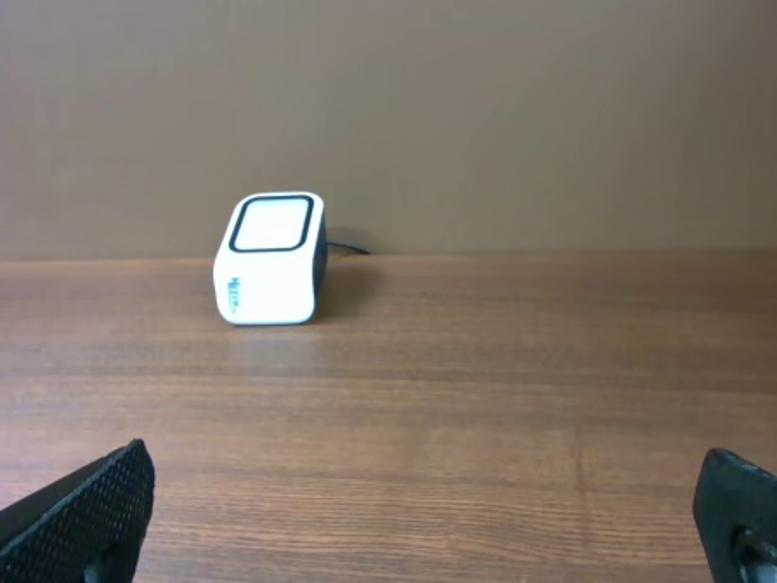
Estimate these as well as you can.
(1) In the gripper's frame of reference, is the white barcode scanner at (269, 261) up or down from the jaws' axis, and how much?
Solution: Down: 0.127 m.
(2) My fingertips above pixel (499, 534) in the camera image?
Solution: Yes.
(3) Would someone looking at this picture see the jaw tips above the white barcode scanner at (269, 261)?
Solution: No.
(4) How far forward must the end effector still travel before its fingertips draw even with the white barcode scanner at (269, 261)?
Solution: 0.378 m.
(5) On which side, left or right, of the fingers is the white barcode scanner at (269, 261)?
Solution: Left.
